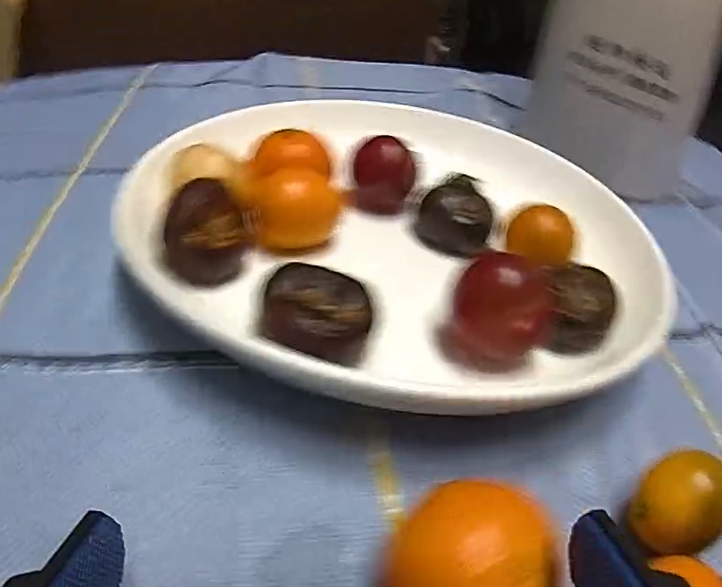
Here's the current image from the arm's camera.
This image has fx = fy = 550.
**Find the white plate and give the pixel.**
(648, 276)

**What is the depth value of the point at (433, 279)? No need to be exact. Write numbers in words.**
Twenty-five centimetres.

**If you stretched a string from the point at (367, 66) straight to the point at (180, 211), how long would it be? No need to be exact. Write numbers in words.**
Forty centimetres.

